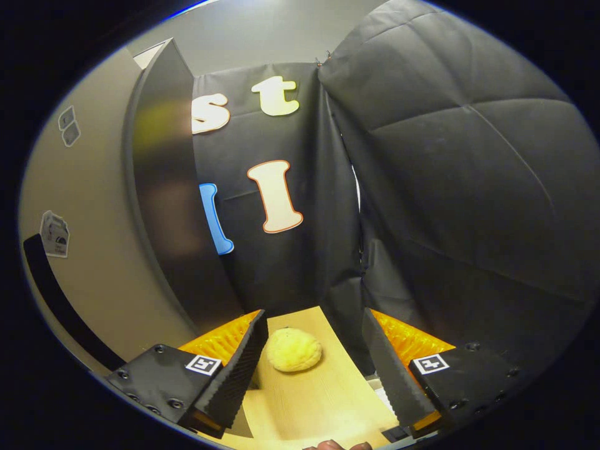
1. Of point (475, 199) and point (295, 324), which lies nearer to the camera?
Point (475, 199)
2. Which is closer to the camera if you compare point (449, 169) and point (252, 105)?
Point (449, 169)
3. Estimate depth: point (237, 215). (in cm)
70.5 cm
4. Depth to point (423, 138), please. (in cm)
34.7 cm
